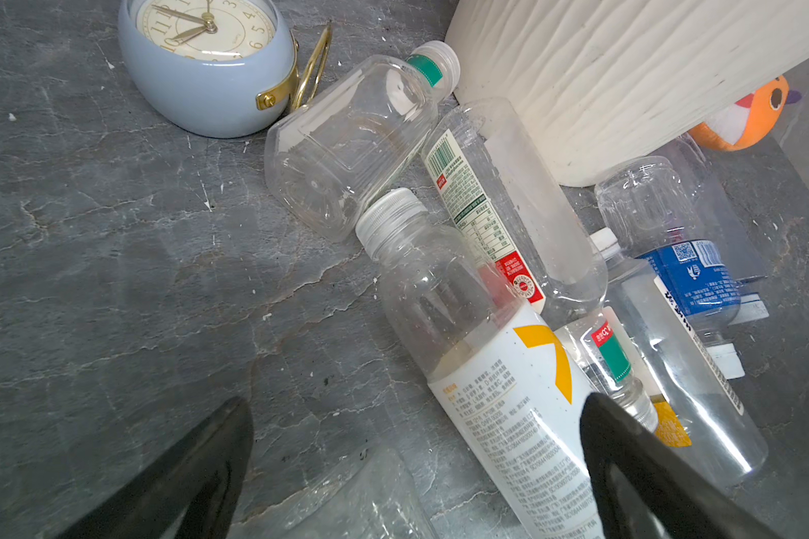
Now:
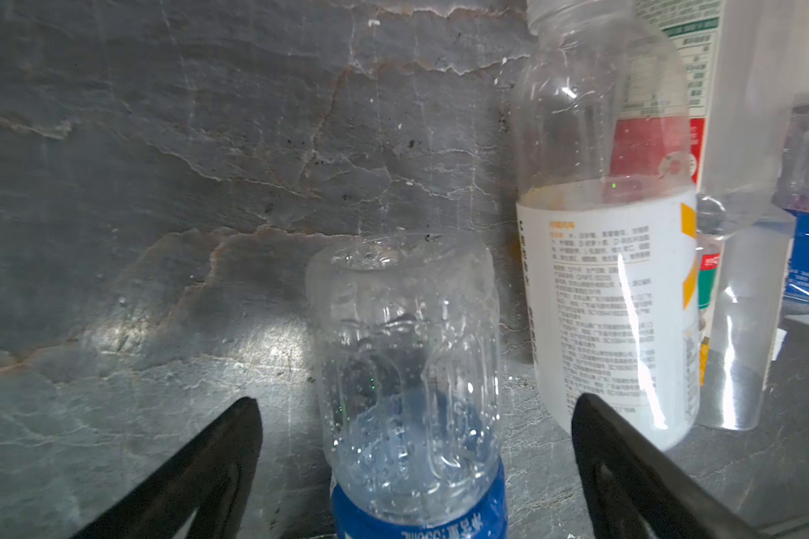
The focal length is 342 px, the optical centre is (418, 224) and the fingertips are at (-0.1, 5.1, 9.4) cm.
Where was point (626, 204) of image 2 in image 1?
[476, 352]
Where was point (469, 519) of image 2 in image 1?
out of view
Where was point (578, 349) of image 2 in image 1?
[523, 488]
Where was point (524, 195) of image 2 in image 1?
[424, 374]
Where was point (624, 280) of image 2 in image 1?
[511, 408]
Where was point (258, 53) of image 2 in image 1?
[185, 389]
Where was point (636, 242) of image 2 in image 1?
[499, 375]
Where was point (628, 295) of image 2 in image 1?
[521, 419]
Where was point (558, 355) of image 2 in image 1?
[516, 501]
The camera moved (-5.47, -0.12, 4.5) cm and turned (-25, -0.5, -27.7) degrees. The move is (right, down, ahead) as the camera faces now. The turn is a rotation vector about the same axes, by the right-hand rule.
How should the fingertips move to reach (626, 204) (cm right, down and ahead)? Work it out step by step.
Same point in image 1: (476, 352)
Lens distortion: small
Without the rotation = (476, 352) rotated by (25, 0.5, 27.7) degrees = (447, 215)
Shift in x = 447 - 626 = -179 px
Pixels from centre = 447 - 418 = 29 px
Depth = (focal length · move right - pixels from centre · move ahead) / shift = (342 · (-5.47) - 29 · 4.5) / (-179) = (-1870.74 - 130.5) / (-179) = -2001.24 / (-179) = 11.2 cm
Right of the camera = (x - centre x) · depth / focal length = (626 - 418) · 11.2 / 342 = 6.8 cm
Down from the camera = (y - centre y) · depth / focal length = (204 - 224) · 11.2 / 342 = -0.7 cm
From the fingertips = (right, down, depth) - fingertips = (6.8, -0.7, 11.2) - (-0.1, 5.1, 9.4) = (6.9, -5.8, 1.8) cm
Between the fingers? no
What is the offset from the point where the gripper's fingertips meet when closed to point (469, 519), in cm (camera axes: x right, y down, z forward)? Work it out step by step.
Same point in image 1: out of view, so can't triangulate
Estimated depth ≈ 11.5 cm
Right of the camera ≈ 1.7 cm
Down from the camera ≈ 9.3 cm
From the fingertips = (right, down, depth) - fingertips = (1.7, 9.3, 11.5) - (-0.1, 5.1, 9.4) = (1.8, 4.2, 2.1) cm
Between the fingers? no
